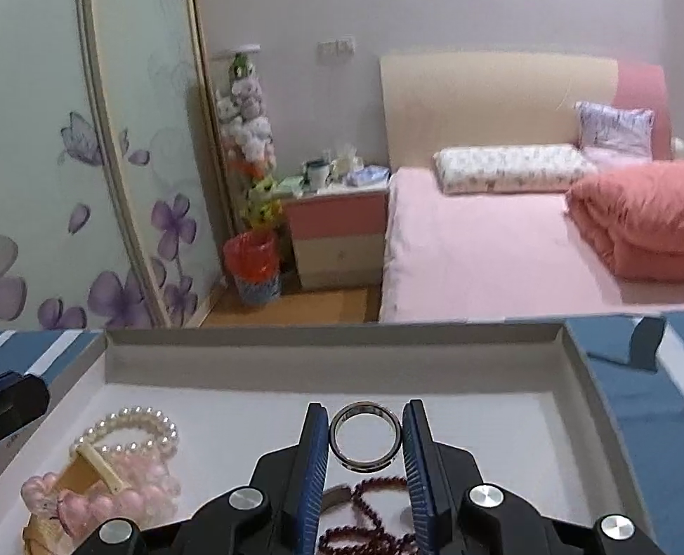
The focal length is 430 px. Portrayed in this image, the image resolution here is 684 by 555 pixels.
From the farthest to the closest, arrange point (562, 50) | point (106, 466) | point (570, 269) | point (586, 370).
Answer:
point (562, 50) > point (570, 269) > point (586, 370) > point (106, 466)

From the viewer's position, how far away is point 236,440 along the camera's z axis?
0.757ft

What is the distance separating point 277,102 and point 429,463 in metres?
2.185

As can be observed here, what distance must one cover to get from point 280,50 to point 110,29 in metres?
0.894

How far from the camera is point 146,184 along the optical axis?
5.080 ft

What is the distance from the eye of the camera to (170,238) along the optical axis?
171.4 centimetres

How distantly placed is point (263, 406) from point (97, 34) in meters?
1.528

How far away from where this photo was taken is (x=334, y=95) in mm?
1987

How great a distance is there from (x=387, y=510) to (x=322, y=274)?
6.056ft

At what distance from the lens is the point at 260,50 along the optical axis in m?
1.934

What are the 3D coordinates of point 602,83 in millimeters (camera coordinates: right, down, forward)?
(1236, -971, 1672)

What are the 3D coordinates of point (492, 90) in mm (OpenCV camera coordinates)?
(687, -887, 1806)

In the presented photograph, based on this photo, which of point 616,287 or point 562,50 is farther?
point 562,50

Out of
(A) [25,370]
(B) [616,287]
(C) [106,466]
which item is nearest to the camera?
(C) [106,466]

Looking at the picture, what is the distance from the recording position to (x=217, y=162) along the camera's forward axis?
214.0 cm

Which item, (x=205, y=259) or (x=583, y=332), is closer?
(x=583, y=332)

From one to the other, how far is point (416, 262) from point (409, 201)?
0.531 metres

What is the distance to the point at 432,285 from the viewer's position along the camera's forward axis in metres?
1.024

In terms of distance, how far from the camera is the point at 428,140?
1.947 metres

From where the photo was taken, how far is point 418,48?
1.835 m

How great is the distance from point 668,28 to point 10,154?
9.355 feet

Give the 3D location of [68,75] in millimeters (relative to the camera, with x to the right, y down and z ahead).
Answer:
(-901, -675, 1101)

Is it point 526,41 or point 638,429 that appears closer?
point 638,429
